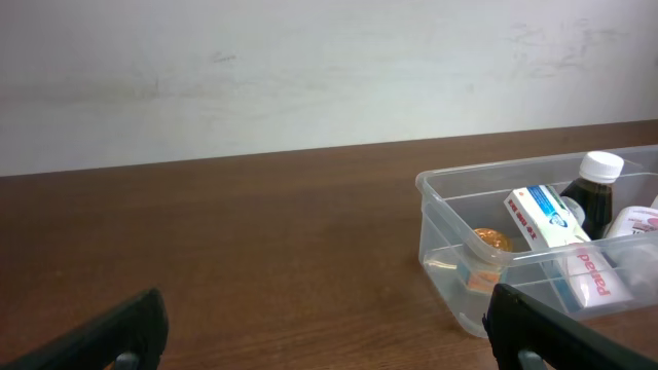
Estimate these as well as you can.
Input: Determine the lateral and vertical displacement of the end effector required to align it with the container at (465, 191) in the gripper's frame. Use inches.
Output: 5.4 in to the right and 3.2 in down.
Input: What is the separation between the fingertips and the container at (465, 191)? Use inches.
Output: 10.9 in.
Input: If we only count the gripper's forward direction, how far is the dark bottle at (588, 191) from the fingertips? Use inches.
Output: 8.7 in.
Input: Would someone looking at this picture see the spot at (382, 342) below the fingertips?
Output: Yep.
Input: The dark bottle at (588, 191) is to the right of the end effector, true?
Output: Yep.
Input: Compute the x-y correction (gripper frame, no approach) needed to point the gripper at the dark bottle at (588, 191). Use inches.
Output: 10.1 in to the right and 3.0 in down.
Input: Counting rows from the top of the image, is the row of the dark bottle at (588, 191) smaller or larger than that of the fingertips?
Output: Smaller.
